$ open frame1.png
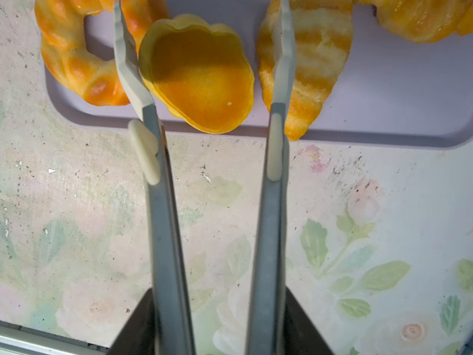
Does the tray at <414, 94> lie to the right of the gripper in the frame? Yes
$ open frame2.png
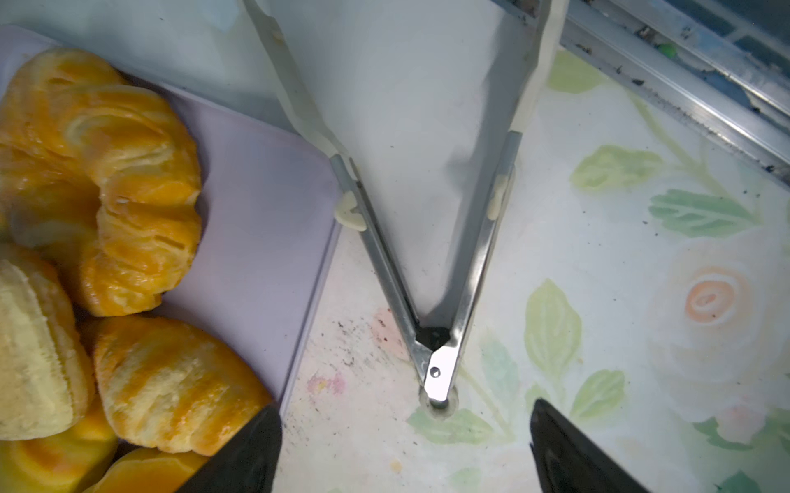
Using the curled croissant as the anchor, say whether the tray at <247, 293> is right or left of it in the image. Right
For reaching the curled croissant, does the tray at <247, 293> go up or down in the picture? Up
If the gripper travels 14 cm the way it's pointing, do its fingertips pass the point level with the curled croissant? Yes
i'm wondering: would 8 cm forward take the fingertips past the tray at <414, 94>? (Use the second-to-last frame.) No
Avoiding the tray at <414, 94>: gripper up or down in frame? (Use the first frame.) Down
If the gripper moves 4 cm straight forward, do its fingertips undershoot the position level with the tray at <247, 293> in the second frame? Yes
